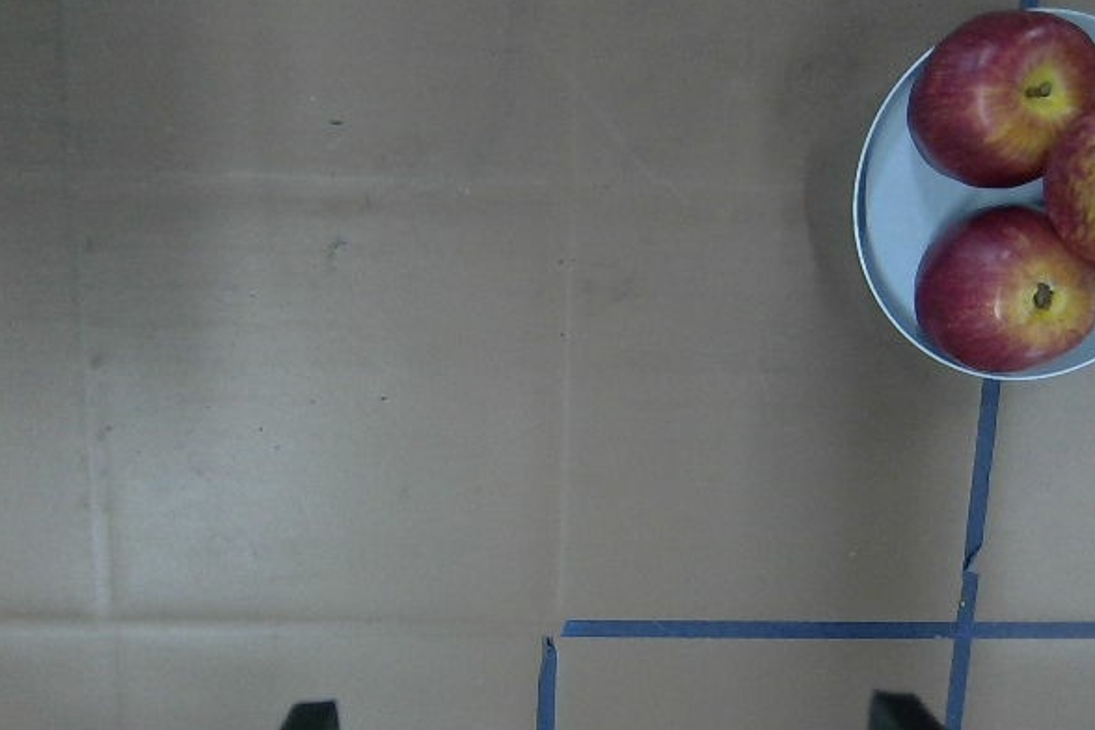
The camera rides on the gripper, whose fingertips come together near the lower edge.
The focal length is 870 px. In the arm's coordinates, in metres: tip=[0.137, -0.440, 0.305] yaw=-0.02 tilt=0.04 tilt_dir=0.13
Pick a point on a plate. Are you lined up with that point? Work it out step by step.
Plate: at (885, 241)
Spot straight below the gripper: (538, 460)
Error right in the image ≈ 0.183 m
Error up in the image ≈ 0.112 m
Image right, in the arm's axes = (cos(yaw), sin(yaw)) = (cos(-0.02), sin(-0.02)) = (1.000, -0.020)
Image up, in the arm's axes = (-sin(yaw), cos(yaw)) = (0.020, 1.000)
Move = error right × image right + error up × image up = 0.183 × (1.000, -0.020) + 0.112 × (0.020, 1.000) = (0.185, 0.108) m
Goal = tip + move = (0.137, -0.440) + (0.185, 0.108) = (0.322, -0.332) m
Length of the move = √(0.185² + 0.108²) = 0.214 m
Lined up (within 0.02 m)? 0.214 ≥ 0.02, so no
